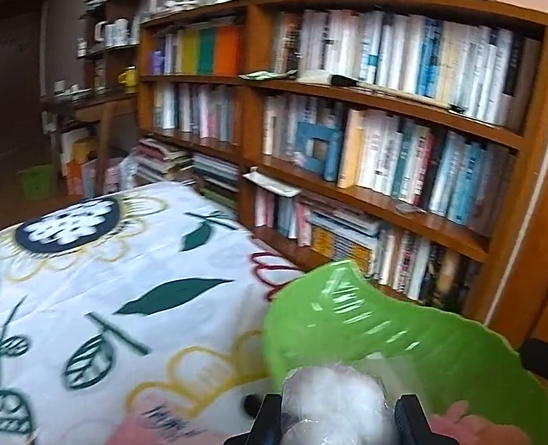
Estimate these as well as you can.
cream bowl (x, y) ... Can't see any cream bowl.
the spot at <510, 256> observed depth ... 842 millimeters.
